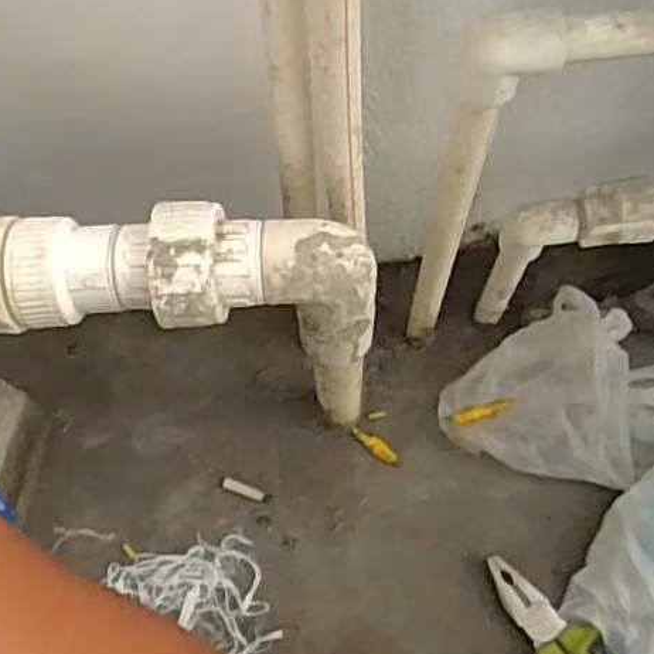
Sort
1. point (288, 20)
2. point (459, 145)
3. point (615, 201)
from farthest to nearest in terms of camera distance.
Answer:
point (615, 201)
point (459, 145)
point (288, 20)

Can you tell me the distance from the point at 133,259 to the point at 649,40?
0.254 metres

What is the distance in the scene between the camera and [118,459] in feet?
2.253

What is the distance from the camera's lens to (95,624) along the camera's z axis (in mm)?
290

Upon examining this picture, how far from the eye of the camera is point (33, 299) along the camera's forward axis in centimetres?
40.0

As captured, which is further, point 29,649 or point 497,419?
point 497,419

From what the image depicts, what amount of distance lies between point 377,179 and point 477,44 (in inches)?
9.70

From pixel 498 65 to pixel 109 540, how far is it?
1.558ft

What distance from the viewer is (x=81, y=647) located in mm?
282

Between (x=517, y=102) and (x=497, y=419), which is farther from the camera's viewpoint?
(x=497, y=419)

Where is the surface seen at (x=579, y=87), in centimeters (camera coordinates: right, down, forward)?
(15.8, -15.0, 51.9)

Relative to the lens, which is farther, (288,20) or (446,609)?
(446,609)

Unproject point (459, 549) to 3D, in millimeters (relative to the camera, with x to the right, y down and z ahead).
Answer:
(101, 169, 660)

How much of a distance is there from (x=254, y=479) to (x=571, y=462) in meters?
0.245

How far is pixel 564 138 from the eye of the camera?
57.9 cm

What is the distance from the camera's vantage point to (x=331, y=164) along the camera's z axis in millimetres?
425

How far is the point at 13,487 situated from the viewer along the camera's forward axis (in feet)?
2.150

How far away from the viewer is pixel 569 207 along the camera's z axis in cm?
53.0

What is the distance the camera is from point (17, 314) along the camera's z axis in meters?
0.404

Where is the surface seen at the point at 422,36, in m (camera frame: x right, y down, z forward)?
(0.053, -0.160, 0.456)

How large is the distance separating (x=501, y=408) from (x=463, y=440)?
4.3 cm

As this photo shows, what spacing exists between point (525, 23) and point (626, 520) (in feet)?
1.307

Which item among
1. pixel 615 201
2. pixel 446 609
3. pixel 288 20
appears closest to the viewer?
pixel 288 20
